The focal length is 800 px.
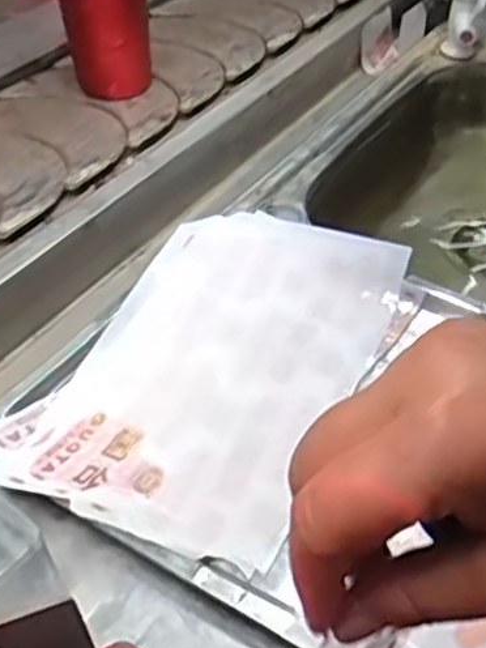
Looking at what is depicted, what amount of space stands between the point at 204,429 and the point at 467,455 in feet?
1.185

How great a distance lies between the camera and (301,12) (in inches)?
36.37

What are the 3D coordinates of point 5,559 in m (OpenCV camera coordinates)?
(-0.121, 0.121, 0.435)

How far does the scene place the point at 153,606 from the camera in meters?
0.446

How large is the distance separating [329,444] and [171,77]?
0.682 meters

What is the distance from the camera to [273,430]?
538mm

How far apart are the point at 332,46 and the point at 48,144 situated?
1.139ft

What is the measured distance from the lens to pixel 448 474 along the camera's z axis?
191 millimetres

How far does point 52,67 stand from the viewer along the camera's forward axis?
0.850 m

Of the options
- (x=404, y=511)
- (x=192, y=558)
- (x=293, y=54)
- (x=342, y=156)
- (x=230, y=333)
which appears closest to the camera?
(x=404, y=511)

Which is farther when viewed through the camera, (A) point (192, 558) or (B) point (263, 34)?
(B) point (263, 34)

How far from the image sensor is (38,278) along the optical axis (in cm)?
63.1

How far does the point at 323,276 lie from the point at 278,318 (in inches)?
2.10

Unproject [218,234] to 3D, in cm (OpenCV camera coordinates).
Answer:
(-1.9, -7.4, 65.6)

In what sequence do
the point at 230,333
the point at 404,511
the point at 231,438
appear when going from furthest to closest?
the point at 230,333 > the point at 231,438 > the point at 404,511

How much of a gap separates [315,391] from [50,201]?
0.284m

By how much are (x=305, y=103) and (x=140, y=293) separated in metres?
0.364

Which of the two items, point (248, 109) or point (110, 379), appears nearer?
point (110, 379)

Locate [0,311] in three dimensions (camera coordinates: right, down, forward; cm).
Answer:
(-18.1, -1.0, 62.0)

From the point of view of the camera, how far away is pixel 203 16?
943mm

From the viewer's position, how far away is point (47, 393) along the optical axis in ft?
1.824

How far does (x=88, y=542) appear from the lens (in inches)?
18.81

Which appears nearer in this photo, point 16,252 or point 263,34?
point 16,252
